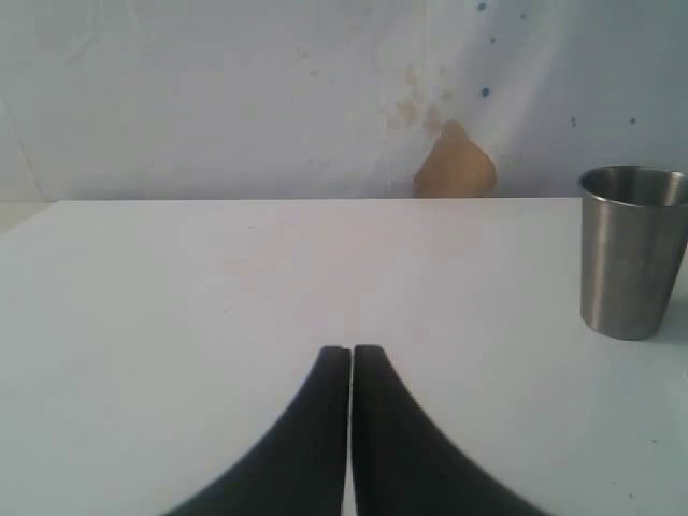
**Is the point at (403, 227) or is the point at (130, 314) the farther one from the camera?**
The point at (403, 227), by depth.

**dist the point at (287, 209) to the point at (634, 91)? Roughly is fine.**
Looks like 0.47 m.

**Is the point at (287, 209) farther from the camera than the point at (443, 271), or is it the other way around?**
The point at (287, 209) is further.

